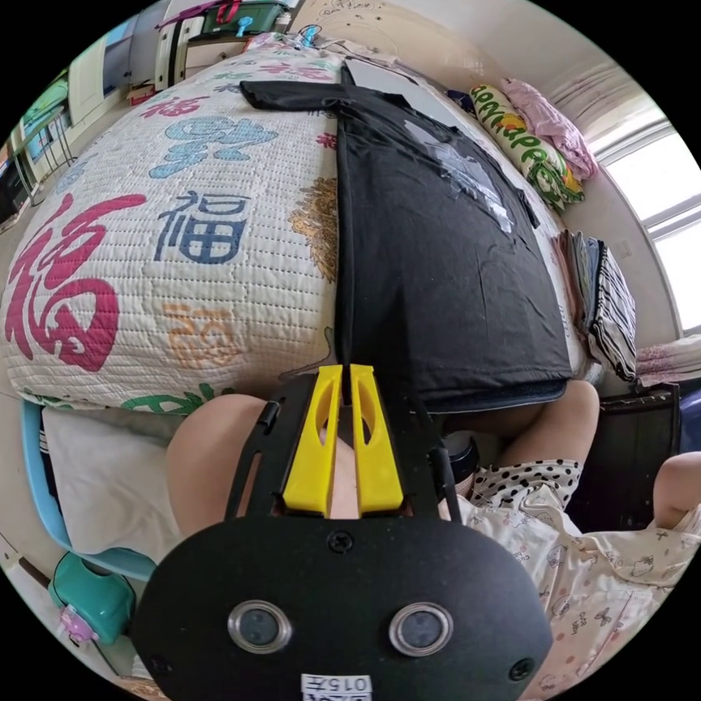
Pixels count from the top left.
- Tell me if point column 259, row 237 is beyond 140 mm from the camera.
- yes
- Quick sanity check: point column 285, row 331 more than 400 mm out from the camera?
- no
- What distance is there between point column 507, row 205 and point column 436, row 220? Report lengths in millimetres. Tell me briefly.
- Roughly 500 mm.
- From this vantage point, how far off is point column 500, row 195? Report lengths in millimetres. Tell me briefly.
- Roughly 577 mm.
